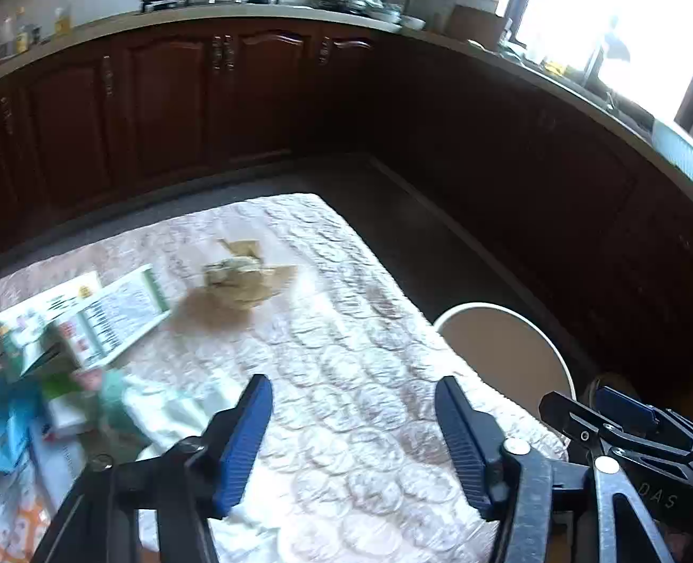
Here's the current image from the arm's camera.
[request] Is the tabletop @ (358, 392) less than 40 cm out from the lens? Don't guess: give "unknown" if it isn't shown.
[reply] Yes
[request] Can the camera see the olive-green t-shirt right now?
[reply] No
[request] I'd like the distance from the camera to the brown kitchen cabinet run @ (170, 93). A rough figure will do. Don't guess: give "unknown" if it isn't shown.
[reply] 90 cm
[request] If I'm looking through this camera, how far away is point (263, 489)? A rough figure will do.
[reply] 19 cm
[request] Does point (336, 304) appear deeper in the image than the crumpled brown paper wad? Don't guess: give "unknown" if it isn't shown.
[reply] Yes
